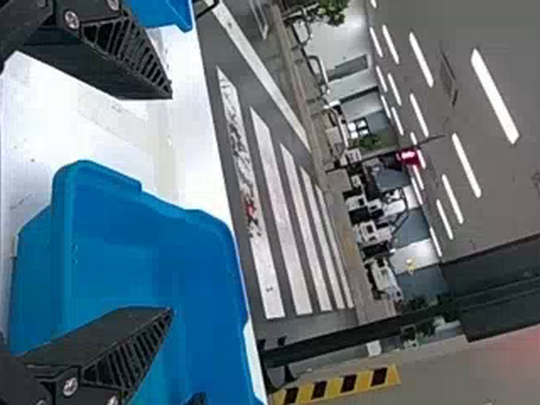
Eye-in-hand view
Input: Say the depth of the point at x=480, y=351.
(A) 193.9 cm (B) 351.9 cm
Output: (A)
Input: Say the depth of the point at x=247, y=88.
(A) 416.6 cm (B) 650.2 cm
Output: (A)
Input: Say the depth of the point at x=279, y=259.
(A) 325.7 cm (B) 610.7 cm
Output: (A)
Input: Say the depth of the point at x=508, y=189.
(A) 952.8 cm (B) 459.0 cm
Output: (B)
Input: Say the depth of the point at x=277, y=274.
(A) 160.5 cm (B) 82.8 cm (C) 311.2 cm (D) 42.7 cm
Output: (C)
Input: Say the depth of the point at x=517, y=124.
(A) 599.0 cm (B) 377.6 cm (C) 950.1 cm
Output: (B)
